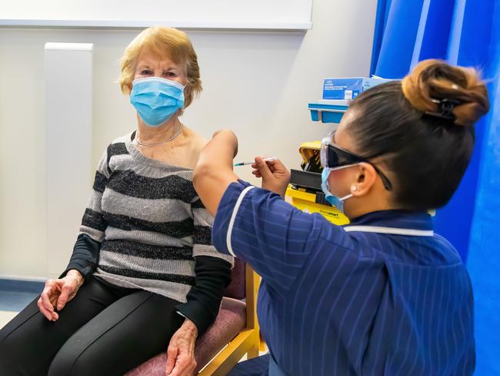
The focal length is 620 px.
[INFO] the nurse's face mask @ (340, 162) range from camera (metres): 1.10
[INFO] estimated width of the black and white striped sweater (metres): 0.46
[INFO] depth at the blue surgical mask @ (156, 99) (metres): 1.58
[INFO] the black and white striped sweater @ (148, 228) to the yellow sharps bin @ (311, 186) dist (metres): 0.57
[INFO] the yellow sharps bin z distance from camera (metres): 1.90
